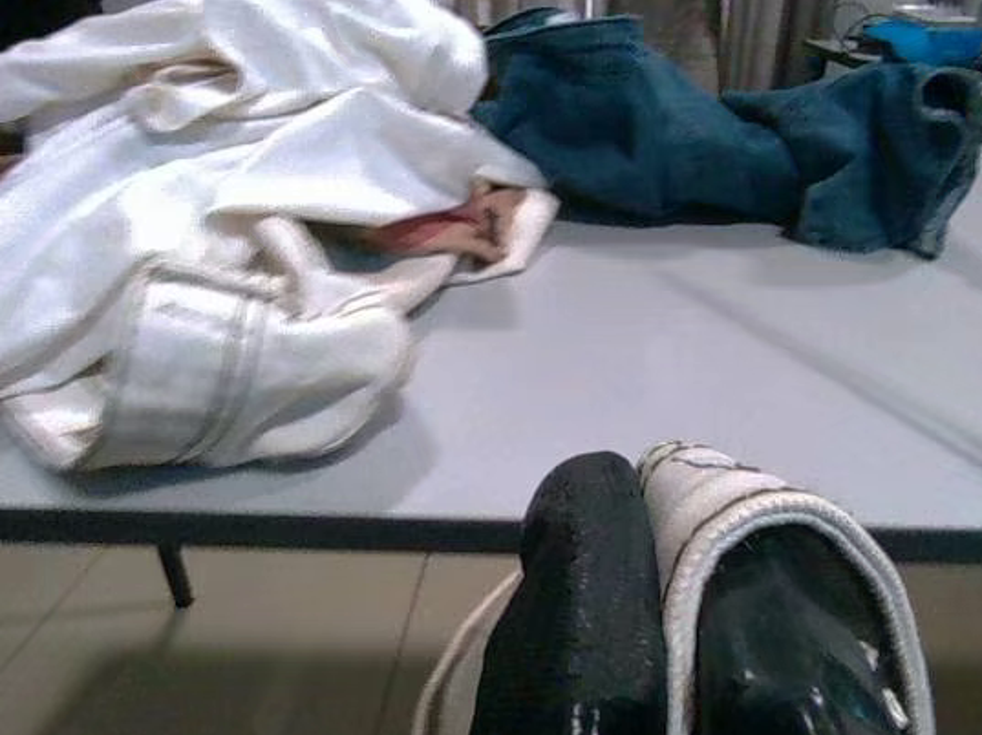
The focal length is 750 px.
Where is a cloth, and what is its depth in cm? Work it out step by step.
Position in the image: (860, 161)
Edge pixels: (493, 98), (973, 177)
Size in pixels = sqrt((973 - 493)^2 + (177 - 98)^2) = 486 px
Physical size: about 30.5 cm
Depth = focal length * physical size / size in pixels = 750 * 30.5 / 486 = 47.1 cm
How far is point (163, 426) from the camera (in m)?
0.23
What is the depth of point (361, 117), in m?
0.35
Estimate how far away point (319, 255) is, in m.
0.34
